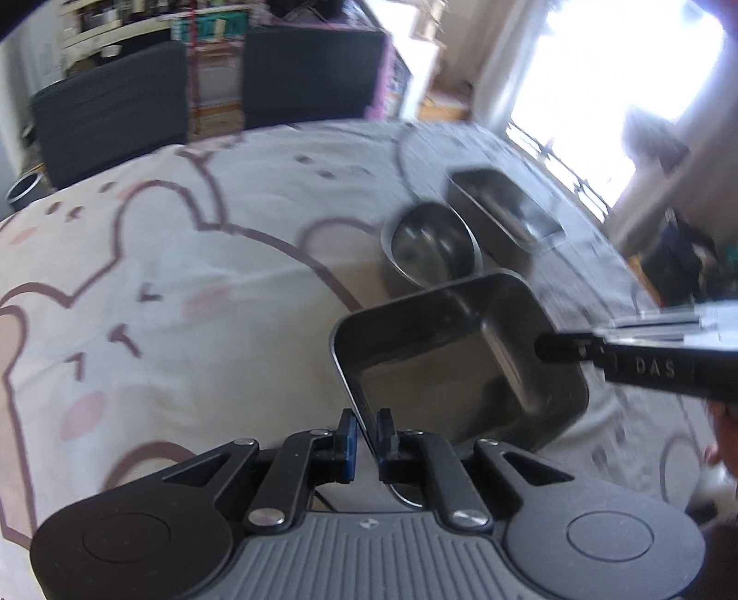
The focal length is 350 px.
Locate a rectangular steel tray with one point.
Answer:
(461, 351)
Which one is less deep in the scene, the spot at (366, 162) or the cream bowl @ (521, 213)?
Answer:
not visible
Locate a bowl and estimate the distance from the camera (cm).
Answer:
(429, 240), 33.6 centimetres
